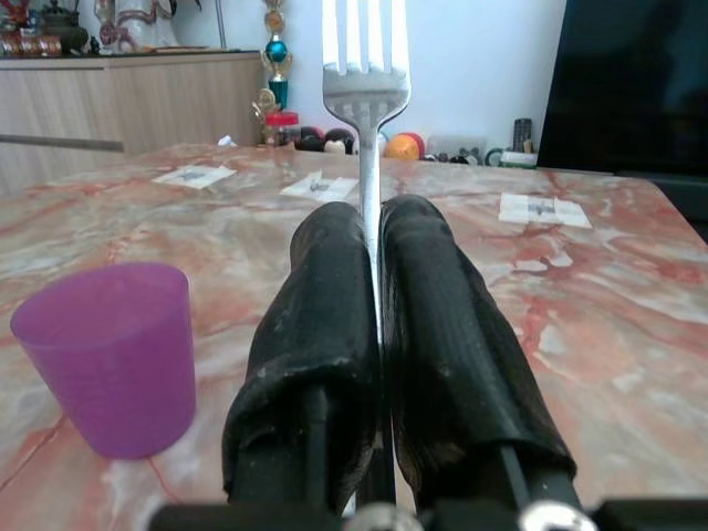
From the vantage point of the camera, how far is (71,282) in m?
0.23

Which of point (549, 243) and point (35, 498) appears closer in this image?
point (35, 498)

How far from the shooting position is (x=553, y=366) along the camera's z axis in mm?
288

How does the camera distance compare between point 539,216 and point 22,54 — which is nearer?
point 539,216

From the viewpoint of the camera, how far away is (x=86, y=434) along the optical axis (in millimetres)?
221

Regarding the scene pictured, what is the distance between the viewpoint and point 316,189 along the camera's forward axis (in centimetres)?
63.8

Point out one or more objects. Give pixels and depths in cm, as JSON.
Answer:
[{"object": "fork", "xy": [365, 76], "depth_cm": 11.8}]

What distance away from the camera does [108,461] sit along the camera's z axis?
227 mm

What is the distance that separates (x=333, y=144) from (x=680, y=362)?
1.12 meters

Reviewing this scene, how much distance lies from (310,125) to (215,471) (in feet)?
4.27

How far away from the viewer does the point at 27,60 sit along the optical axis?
3.245ft

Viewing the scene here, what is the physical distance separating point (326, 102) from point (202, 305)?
0.28 metres

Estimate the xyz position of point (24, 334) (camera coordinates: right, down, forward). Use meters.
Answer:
(-0.143, 0.035, 0.194)

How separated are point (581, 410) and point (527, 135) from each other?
3.571ft

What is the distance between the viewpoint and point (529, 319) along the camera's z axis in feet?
1.11

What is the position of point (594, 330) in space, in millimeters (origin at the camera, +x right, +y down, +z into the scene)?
(182, 55, 325)

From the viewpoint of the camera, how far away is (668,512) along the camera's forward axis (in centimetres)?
5.4
